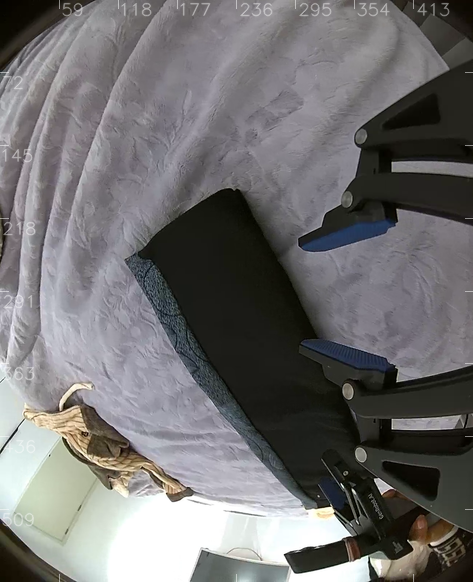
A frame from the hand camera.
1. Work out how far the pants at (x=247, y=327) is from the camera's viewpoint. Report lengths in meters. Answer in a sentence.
The camera is 0.224 m from the pants at (x=247, y=327).
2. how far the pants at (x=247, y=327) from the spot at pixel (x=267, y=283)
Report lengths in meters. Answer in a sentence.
That's roughly 0.052 m.
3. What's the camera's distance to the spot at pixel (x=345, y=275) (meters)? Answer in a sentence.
I'd say 0.189 m.
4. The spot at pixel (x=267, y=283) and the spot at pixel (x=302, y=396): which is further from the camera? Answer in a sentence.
The more distant is the spot at pixel (x=302, y=396).
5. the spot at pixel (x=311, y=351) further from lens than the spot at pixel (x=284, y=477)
Nope.
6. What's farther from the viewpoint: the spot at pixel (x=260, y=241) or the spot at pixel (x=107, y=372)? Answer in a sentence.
The spot at pixel (x=107, y=372) is further.
